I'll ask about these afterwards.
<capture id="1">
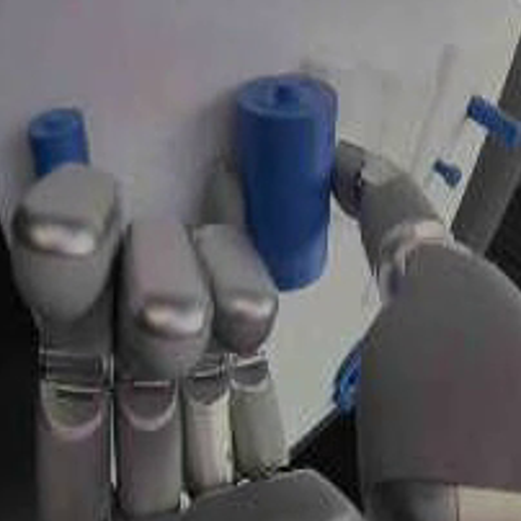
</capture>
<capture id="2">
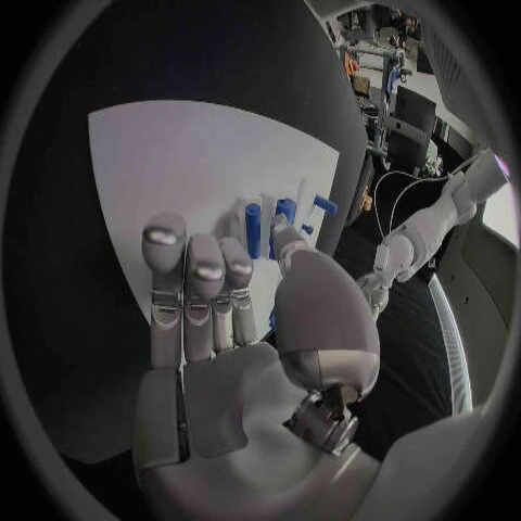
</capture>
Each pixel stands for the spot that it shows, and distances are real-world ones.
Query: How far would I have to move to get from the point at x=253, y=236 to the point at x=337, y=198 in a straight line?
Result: Straight line: 354 millimeters.
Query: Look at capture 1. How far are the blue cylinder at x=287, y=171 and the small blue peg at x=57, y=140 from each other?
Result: Best guess: 66 millimeters.
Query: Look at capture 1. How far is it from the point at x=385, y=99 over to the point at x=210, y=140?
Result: It comes to 97 millimeters.
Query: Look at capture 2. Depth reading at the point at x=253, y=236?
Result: 139 millimeters, roughly.
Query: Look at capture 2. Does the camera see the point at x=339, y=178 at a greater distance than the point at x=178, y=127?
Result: Yes
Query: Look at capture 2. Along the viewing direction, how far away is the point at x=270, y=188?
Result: It's about 159 millimeters away.
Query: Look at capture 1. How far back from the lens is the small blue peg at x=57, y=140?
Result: That's 71 millimeters.
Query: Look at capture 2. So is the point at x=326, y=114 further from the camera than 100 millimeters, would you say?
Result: Yes
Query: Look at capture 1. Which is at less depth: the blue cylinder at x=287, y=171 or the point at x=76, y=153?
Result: The point at x=76, y=153 is in front.
